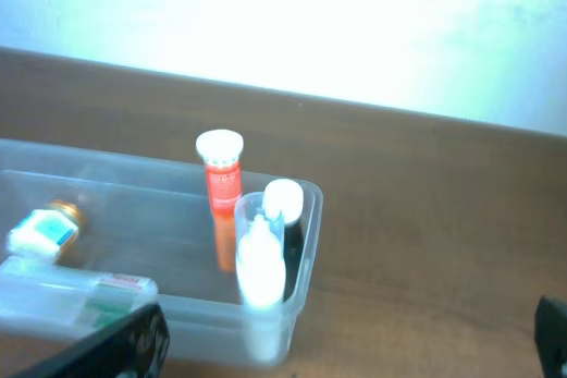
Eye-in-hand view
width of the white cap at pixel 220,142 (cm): 3.3
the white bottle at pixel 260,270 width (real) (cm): 2.8
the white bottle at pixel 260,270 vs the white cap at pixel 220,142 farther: white cap
